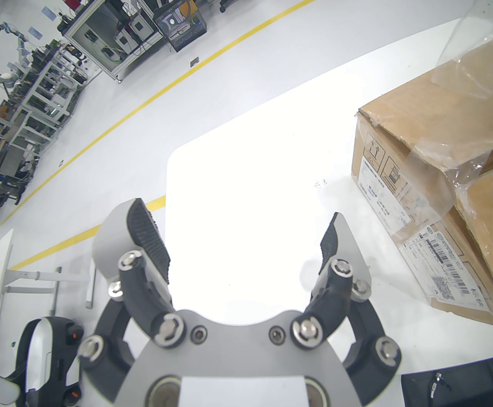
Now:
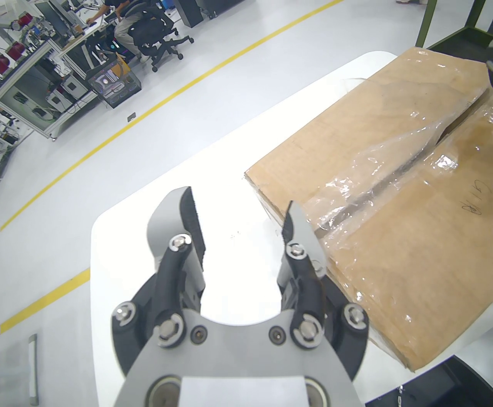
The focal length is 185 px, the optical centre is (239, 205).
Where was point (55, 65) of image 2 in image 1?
[123, 3]
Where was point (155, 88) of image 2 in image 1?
[220, 31]
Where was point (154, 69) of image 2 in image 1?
[221, 9]
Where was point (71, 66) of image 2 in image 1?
[140, 4]
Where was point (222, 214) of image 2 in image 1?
[306, 162]
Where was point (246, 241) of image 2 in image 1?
[331, 192]
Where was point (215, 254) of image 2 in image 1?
[293, 200]
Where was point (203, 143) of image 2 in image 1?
[267, 96]
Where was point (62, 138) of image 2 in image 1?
[127, 80]
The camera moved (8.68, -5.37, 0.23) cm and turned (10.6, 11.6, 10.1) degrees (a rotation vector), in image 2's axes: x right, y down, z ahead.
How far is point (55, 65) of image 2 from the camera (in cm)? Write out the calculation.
Match in image 1: (123, 3)
Lens distortion: too large to triangulate
Depth by eye ≈ 236.0 cm
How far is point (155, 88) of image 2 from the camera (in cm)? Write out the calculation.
Match in image 1: (220, 31)
Lens distortion: too large to triangulate
Depth by eye ≈ 213.3 cm
